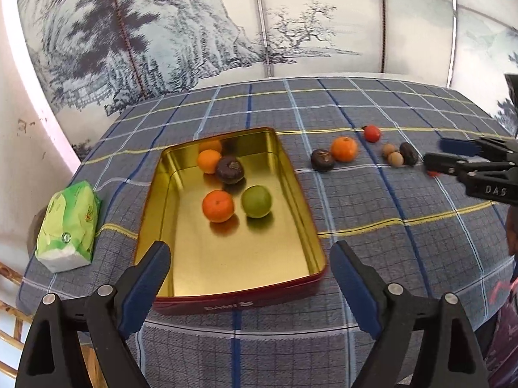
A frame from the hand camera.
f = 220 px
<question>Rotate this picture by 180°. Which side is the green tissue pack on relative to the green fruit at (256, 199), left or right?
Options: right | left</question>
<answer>right</answer>
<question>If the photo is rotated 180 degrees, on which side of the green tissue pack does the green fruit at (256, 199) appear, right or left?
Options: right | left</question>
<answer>left</answer>
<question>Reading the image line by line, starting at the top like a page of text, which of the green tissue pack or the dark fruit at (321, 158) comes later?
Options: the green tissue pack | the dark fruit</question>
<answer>the green tissue pack</answer>
